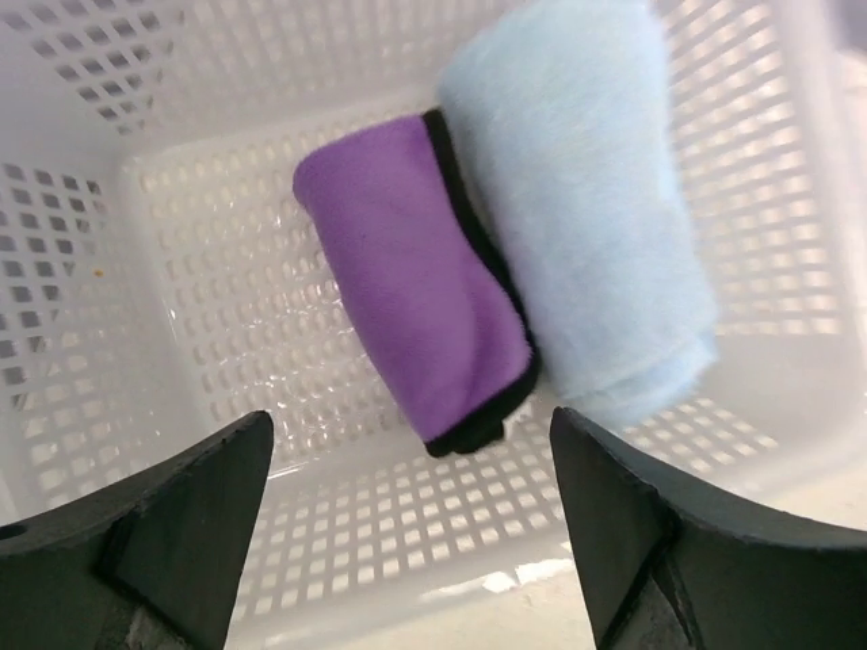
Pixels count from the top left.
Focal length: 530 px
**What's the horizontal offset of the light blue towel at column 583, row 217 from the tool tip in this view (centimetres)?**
7.3 to the right

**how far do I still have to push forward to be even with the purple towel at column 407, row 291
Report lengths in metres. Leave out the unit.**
0.093

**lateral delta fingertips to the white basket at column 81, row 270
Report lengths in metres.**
0.153 to the left

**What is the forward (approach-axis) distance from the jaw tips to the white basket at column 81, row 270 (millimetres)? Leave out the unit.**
96

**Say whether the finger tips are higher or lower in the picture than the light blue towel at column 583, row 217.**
Lower

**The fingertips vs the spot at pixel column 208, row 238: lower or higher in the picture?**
Lower

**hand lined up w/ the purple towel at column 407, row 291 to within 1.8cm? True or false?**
False

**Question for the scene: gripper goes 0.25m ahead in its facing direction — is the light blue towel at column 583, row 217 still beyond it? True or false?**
False

